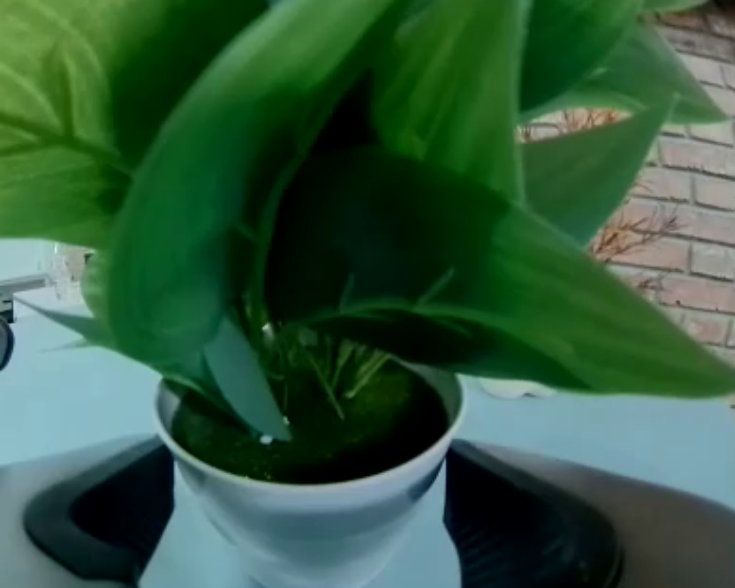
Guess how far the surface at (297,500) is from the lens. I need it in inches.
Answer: roughly 2.4 inches
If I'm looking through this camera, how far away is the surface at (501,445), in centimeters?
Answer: roughly 18.3 centimeters
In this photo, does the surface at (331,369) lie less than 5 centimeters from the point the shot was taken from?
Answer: no
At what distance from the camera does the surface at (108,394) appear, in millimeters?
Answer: roughly 195 millimeters
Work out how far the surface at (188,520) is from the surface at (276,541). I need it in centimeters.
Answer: roughly 7.6 centimeters
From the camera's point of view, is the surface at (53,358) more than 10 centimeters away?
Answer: yes
